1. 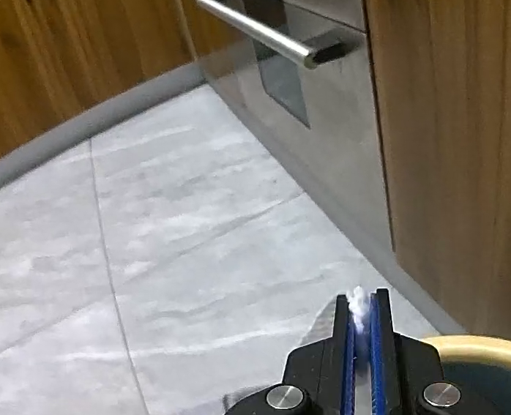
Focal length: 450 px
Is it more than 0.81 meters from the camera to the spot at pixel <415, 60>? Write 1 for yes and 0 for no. 0
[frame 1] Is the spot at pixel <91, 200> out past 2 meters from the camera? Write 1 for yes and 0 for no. 0
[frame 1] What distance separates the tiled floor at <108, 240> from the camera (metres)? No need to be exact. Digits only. 0.99
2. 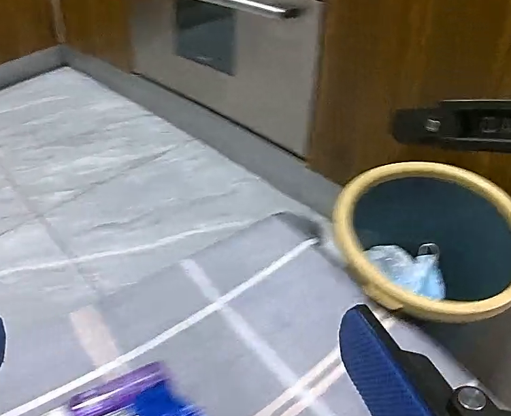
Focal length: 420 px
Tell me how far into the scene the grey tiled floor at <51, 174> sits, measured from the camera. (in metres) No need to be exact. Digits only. 0.91
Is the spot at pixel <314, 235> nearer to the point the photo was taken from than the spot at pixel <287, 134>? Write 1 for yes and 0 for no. 1
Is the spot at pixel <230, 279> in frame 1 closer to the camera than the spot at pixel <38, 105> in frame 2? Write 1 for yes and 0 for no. 1
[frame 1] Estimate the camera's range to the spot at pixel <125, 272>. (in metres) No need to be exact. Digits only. 0.90
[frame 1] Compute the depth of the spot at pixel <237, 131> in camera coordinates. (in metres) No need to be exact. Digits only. 1.18
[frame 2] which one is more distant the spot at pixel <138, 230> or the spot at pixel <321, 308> spot at pixel <138, 230>
